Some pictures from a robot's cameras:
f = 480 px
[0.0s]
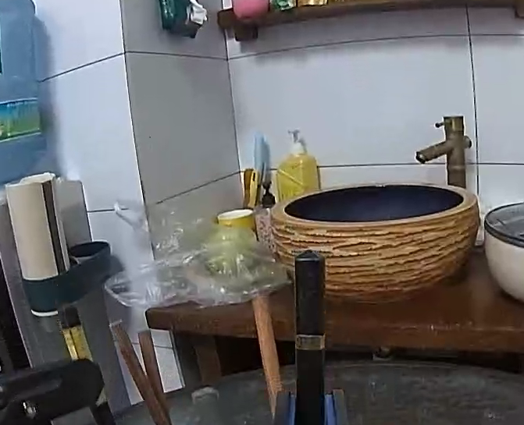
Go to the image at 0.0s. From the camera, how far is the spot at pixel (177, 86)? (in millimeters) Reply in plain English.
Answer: The spot at pixel (177, 86) is at a depth of 1002 millimetres.
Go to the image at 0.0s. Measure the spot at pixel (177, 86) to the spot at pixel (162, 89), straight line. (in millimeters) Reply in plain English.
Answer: In the real scene, the spot at pixel (177, 86) and the spot at pixel (162, 89) are separated by 59 millimetres, point to point.
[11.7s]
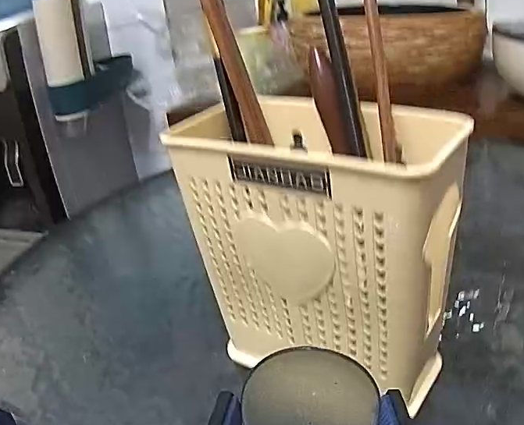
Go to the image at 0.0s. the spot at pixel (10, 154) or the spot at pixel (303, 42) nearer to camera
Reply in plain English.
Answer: In the comparison between the spot at pixel (10, 154) and the spot at pixel (303, 42), the closer to the camera is the spot at pixel (10, 154).
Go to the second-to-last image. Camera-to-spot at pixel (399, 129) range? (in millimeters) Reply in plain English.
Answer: The camera sees the spot at pixel (399, 129) at a depth of 1069 millimetres.
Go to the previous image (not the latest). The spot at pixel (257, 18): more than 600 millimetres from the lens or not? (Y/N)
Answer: Y
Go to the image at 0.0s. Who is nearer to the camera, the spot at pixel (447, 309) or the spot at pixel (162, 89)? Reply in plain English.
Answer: Comparing how far the spot at pixel (447, 309) and the spot at pixel (162, 89) are from the camera, the nearer is the spot at pixel (447, 309).
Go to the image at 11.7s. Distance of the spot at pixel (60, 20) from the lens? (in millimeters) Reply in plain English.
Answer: The estimated depth of the spot at pixel (60, 20) from the camera is 734 millimetres.
